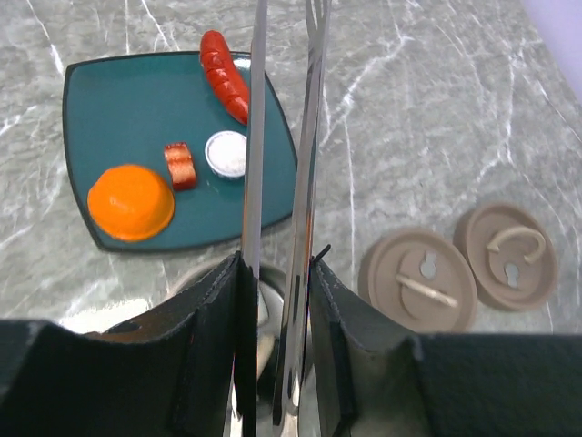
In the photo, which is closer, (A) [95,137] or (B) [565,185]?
(A) [95,137]

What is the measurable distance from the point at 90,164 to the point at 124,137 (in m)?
0.04

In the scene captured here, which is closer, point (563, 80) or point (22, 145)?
point (22, 145)

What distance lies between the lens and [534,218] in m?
0.39

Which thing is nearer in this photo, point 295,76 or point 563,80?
point 295,76

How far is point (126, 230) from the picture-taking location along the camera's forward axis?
262mm

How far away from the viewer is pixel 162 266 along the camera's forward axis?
0.947 ft

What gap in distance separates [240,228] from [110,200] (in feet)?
0.33

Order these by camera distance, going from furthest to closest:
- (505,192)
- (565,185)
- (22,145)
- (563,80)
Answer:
(563,80)
(565,185)
(505,192)
(22,145)

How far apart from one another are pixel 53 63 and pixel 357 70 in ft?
1.01

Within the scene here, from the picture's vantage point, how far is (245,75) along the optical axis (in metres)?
0.34

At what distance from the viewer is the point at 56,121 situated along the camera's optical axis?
0.30m

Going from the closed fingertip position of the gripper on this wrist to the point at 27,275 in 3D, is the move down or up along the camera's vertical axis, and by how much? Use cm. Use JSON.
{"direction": "down", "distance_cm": 2.3}

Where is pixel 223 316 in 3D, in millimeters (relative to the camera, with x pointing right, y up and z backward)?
(-20, -28, -106)

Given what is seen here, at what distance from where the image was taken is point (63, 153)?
295mm

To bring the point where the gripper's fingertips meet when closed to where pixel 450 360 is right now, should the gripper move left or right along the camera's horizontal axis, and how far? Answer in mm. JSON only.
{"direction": "right", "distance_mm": 21}

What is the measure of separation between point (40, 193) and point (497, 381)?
333mm

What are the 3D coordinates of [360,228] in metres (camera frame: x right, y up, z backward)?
(0.069, -0.007, -0.348)

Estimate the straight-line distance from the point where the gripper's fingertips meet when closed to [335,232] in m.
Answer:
0.20

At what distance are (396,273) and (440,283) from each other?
0.04 m

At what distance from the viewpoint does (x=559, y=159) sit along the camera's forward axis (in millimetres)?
457

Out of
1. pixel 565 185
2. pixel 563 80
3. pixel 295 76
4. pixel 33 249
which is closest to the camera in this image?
pixel 33 249

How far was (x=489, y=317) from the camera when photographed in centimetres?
35.6

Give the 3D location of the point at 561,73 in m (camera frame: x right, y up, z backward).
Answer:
(0.398, 0.216, -0.516)

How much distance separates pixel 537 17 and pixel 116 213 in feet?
2.17

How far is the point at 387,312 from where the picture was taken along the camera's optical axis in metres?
0.31

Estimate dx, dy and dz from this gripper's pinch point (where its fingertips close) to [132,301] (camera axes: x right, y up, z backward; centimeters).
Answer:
(-11.6, -4.5, -12.6)
